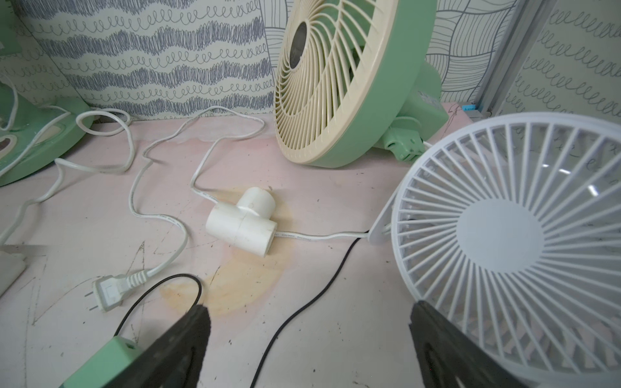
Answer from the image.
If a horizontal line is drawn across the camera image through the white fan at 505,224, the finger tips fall below it.
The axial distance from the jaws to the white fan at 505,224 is 3.4 cm.
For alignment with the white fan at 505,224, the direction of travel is right.
